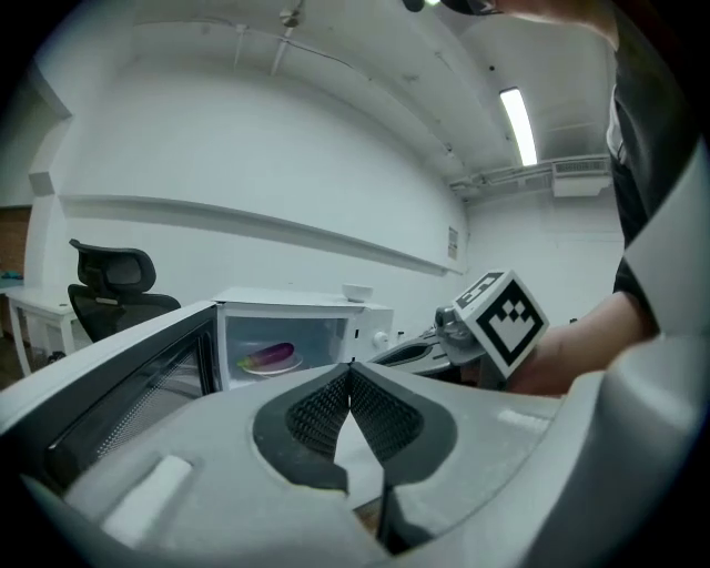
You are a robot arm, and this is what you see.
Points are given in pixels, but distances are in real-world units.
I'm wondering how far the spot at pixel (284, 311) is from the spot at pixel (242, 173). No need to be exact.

~51 in

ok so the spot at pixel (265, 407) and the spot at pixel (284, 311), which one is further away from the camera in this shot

The spot at pixel (284, 311)

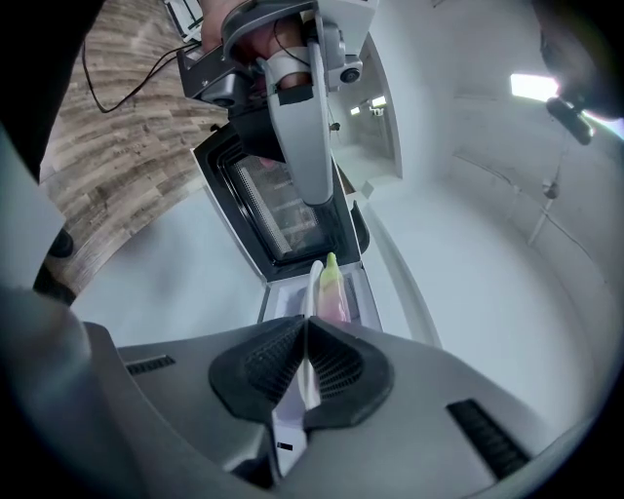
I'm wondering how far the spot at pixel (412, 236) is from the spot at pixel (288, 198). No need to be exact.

~67 in

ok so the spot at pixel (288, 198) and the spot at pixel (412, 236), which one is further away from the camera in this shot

The spot at pixel (412, 236)

